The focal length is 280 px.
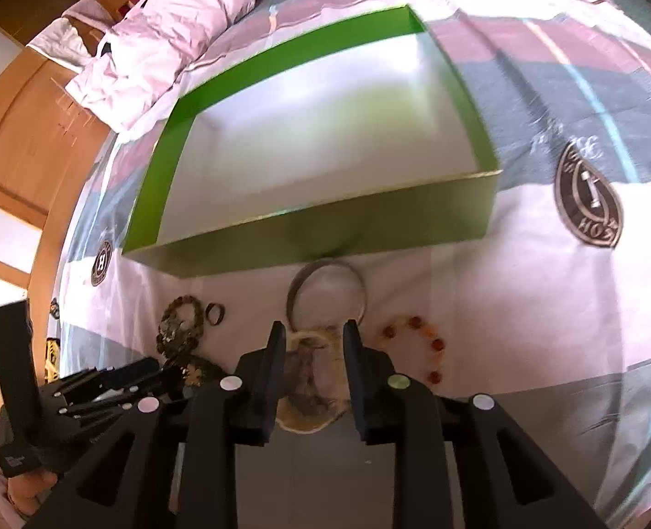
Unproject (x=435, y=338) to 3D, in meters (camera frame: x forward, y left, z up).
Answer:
(0.158, -0.066, -0.045)

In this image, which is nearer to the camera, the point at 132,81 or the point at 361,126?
the point at 361,126

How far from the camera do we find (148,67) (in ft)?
1.470

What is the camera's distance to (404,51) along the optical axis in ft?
0.704

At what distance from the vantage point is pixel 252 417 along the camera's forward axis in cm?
6.3

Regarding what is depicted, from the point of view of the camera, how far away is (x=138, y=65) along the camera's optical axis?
0.441 meters

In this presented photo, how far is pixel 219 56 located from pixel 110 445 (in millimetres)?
651

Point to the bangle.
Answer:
(328,289)

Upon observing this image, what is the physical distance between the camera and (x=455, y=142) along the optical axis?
0.188 metres

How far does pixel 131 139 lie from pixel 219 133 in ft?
1.193

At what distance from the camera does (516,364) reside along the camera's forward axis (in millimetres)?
132

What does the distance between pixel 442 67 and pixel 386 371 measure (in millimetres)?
191

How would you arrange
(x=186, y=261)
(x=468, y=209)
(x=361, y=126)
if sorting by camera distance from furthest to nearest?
1. (x=361, y=126)
2. (x=186, y=261)
3. (x=468, y=209)

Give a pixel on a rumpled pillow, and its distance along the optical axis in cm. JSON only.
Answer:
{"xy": [156, 41], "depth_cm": 41.4}

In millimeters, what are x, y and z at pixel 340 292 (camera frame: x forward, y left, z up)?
(192, -10, -19)

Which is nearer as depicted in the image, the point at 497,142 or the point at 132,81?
the point at 497,142

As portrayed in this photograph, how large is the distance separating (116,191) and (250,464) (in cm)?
52.2

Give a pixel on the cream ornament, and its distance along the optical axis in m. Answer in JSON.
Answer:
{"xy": [314, 386], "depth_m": 0.174}

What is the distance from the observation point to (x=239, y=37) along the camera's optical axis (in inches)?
17.69

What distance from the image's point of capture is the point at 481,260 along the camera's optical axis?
15.9 cm
